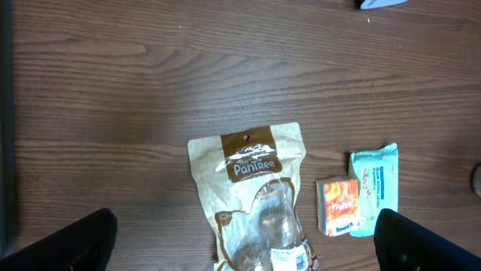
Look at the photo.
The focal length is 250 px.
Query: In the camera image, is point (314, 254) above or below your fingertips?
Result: below
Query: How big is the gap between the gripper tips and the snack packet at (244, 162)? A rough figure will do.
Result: 21cm
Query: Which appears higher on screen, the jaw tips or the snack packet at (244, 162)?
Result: the snack packet at (244, 162)
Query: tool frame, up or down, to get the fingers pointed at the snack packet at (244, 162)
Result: down
